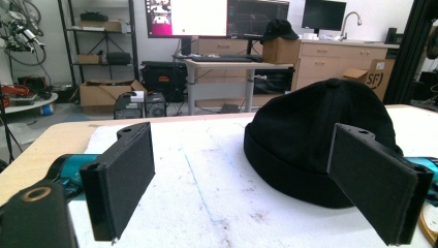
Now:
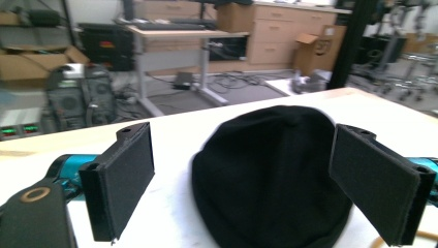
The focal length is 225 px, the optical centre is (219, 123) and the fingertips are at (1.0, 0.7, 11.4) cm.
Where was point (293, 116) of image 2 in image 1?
[335, 81]
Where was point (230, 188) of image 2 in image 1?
[280, 135]
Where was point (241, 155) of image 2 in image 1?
[288, 115]
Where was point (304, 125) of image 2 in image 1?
[344, 87]
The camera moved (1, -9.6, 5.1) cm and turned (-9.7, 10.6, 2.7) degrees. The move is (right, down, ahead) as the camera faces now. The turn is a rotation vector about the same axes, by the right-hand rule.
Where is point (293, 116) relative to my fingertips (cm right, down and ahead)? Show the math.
Match in image 1: (335, 81)
Lens distortion: small
Without the rotation = (335, 81) rotated by (9.7, -10.6, -2.7) degrees = (288, 40)
Shift in y = 40 - 116 = -76 px
Pixels from centre = 40 - 123 = -83 px
Depth = (focal length × move down - pixels from centre × move ahead) / shift = (225 × (-9.6) - (-83) × 5.1) / (-76) = (-2160 - (-423.3)) / (-76) = -1736.7 / (-76) = 22.9 cm
Right of the camera = (x - centre x) × depth / focal length = (293 - 219) × 22.9 / 225 = 7.5 cm
Down from the camera = (y - centre y) × depth / focal length = (116 - 123) × 22.9 / 225 = -0.7 cm
From the fingertips = (right, down, depth) - fingertips = (7.5, -0.7, 22.9) - (1.0, 0.7, 11.4) = (6.5, -1.4, 11.5) cm
Between the fingers? no
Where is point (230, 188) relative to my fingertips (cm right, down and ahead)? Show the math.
Match in image 1: (280, 135)
Lens distortion: small
Without the rotation = (280, 135) rotated by (9.7, -10.6, -2.7) degrees = (237, 95)
Shift in y = 95 - 188 = -93 px
Pixels from centre = 95 - 123 = -28 px
Depth = (focal length × move down - pixels from centre × move ahead) / shift = (225 × (-9.6) - (-28) × 5.1) / (-93) = (-2160 - (-142.8)) / (-93) = -2017.2 / (-93) = 21.7 cm
Right of the camera = (x - centre x) × depth / focal length = (230 - 219) × 21.7 / 225 = 1.1 cm
Down from the camera = (y - centre y) × depth / focal length = (188 - 123) × 21.7 / 225 = 6.3 cm
From the fingertips = (right, down, depth) - fingertips = (1.1, 6.3, 21.7) - (1.0, 0.7, 11.4) = (0.1, 5.6, 10.3) cm
Between the fingers? no
